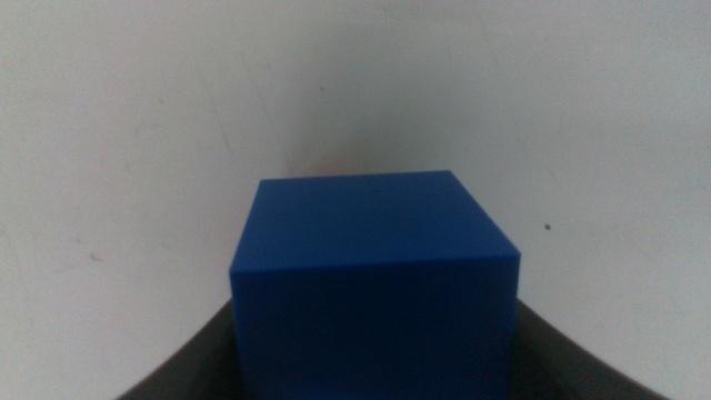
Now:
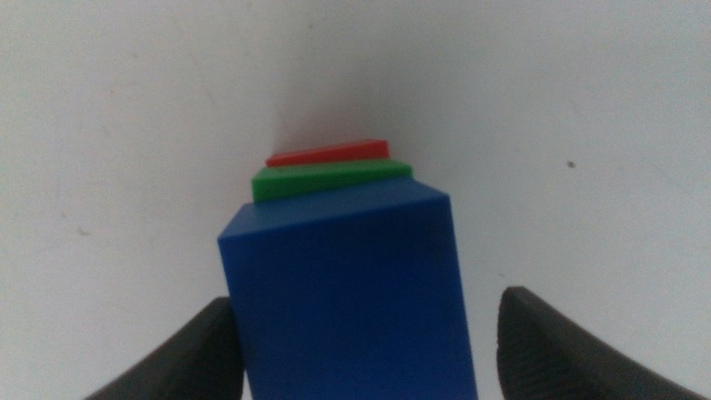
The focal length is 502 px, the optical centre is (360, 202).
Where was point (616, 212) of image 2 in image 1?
[586, 274]
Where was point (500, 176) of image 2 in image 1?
hidden
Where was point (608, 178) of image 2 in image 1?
[581, 242]
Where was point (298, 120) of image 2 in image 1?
[303, 169]
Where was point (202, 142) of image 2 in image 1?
[215, 183]
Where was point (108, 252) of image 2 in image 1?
[116, 278]
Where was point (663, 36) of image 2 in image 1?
[635, 119]
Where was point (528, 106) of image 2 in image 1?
[511, 172]
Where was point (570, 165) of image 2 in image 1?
[547, 227]
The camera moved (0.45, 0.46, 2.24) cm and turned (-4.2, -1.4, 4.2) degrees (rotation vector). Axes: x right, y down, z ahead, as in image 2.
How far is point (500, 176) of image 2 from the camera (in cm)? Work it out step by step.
Match in image 1: hidden, so can't triangulate
Depth by eye: about 25.3 cm
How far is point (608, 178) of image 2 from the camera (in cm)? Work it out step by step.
Match in image 1: (581, 242)
Lens distortion: small
With the camera's turn undone = (581, 242) rotated by (4.2, 1.4, -4.2) degrees = (596, 189)
Disparity in x = 596 - 608 = -12 px
Pixels from centre = 596 - 360 = 236 px
Depth = (focal length * move right - pixels from centre * move ahead) / disparity = (502 * 0.45 - 236 * 2.24) / (-12) = (225.9 - 528.64) / (-12) = -302.74 / (-12) = 25.2 cm
